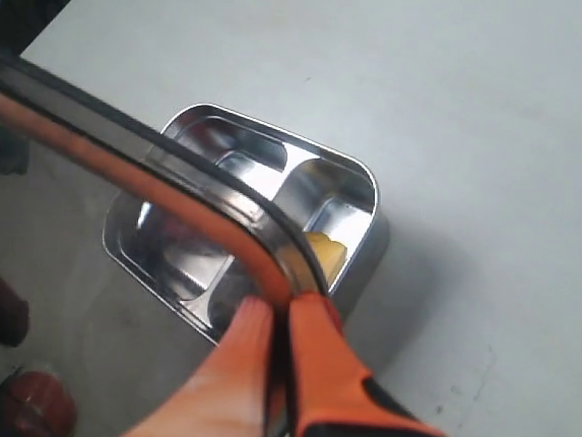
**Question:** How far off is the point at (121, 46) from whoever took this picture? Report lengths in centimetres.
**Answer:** 64.9 cm

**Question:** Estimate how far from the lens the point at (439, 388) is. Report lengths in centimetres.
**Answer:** 30.8 cm

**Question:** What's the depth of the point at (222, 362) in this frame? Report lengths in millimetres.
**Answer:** 85 mm

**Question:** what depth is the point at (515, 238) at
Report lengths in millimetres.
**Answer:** 322 mm

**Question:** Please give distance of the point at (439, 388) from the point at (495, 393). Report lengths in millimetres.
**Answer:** 31 mm

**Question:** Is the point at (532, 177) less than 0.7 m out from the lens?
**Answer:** yep

